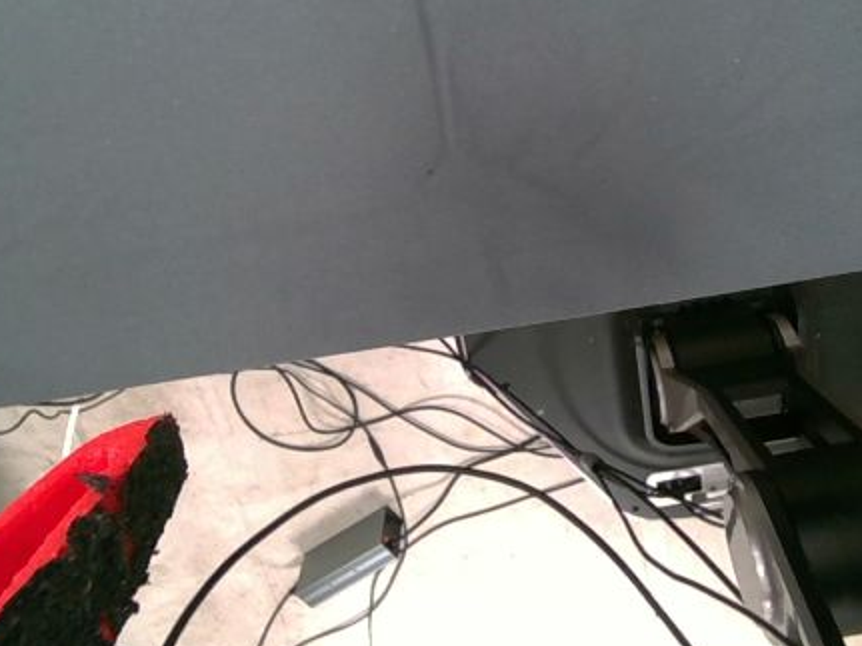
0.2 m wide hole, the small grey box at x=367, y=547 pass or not Yes.
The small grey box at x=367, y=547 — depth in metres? 1.63 m.
